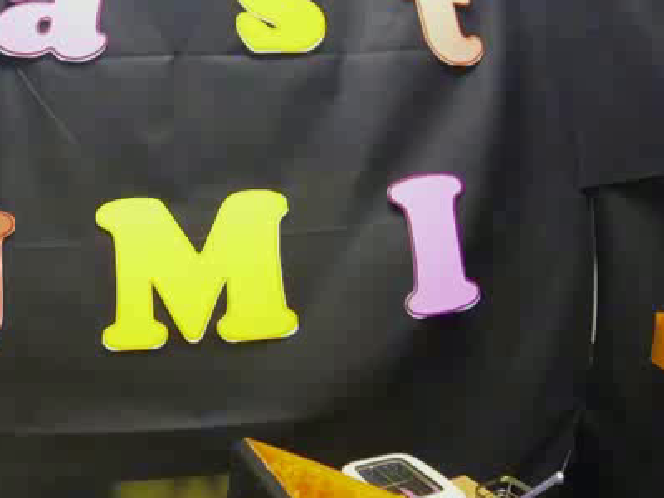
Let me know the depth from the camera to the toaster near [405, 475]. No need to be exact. The depth is 25 in.
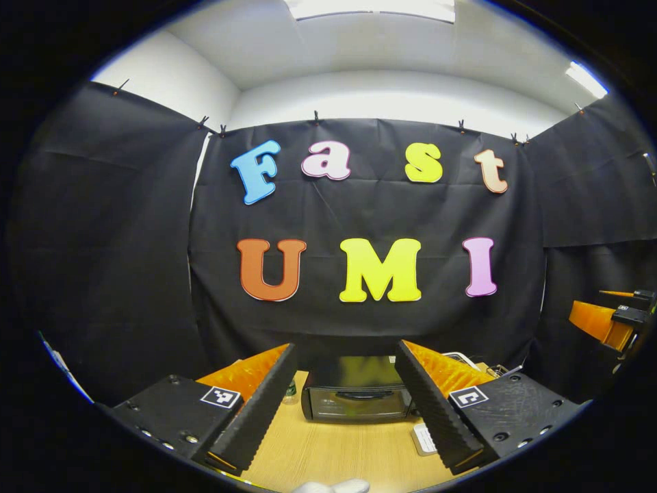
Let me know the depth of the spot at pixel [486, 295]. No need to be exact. The depth is 29 in.
